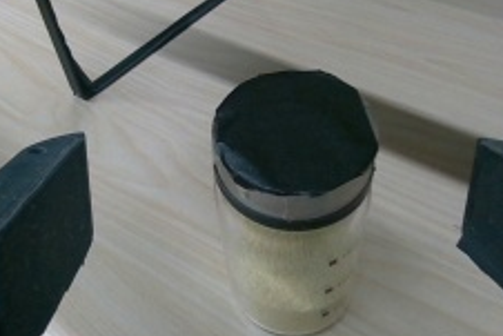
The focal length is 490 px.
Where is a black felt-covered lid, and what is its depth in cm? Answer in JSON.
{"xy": [294, 134], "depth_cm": 15.4}
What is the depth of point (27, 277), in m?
0.07
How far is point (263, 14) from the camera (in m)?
0.41
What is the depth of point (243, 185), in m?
0.15
